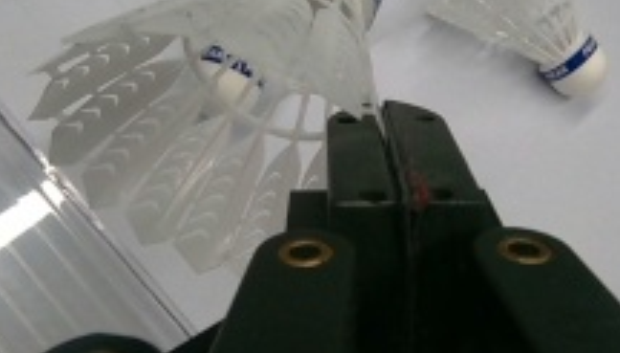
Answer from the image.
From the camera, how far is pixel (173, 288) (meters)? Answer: Estimated at 0.218 m.
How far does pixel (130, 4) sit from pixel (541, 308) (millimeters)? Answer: Estimated: 228 mm.
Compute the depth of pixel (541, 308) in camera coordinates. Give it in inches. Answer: It's about 2.6 in away.
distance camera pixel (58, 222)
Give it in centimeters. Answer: Pixel (58, 222) sits about 21.9 cm away.
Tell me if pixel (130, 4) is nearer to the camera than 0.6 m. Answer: Yes.
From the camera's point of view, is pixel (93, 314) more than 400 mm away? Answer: No.
